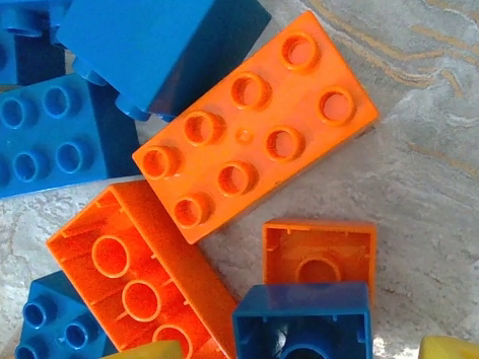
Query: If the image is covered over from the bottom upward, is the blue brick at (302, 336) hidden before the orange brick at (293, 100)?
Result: Yes
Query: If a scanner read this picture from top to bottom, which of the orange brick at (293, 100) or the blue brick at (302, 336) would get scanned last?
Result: The blue brick
